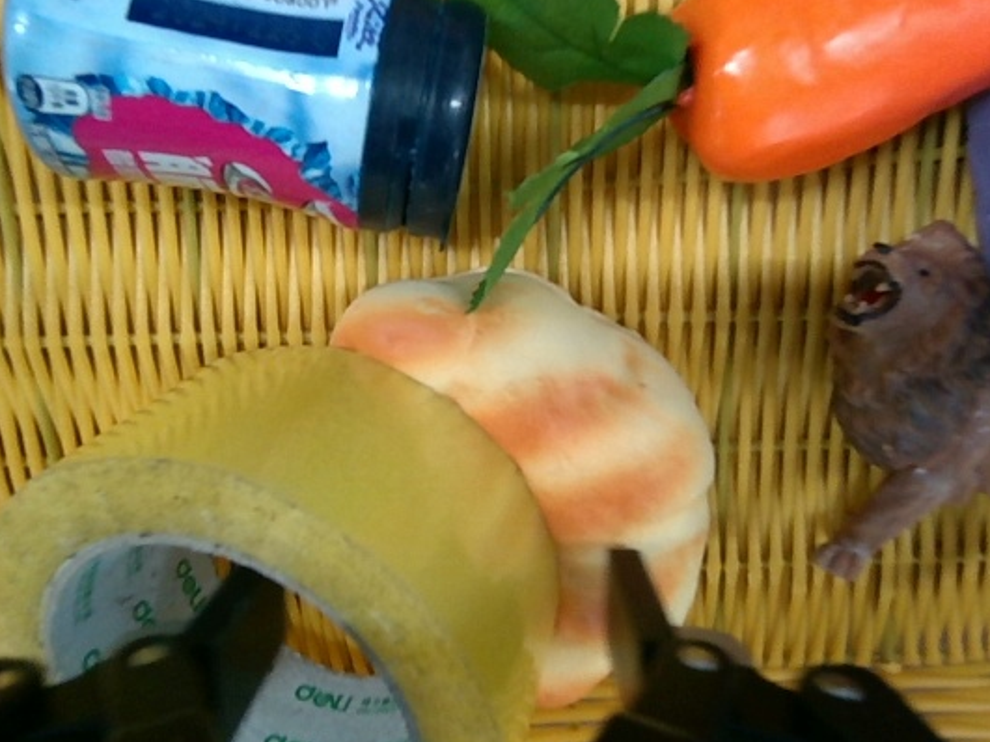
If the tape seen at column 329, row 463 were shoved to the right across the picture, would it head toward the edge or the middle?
the middle
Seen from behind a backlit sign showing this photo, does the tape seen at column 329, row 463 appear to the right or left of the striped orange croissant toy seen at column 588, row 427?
right
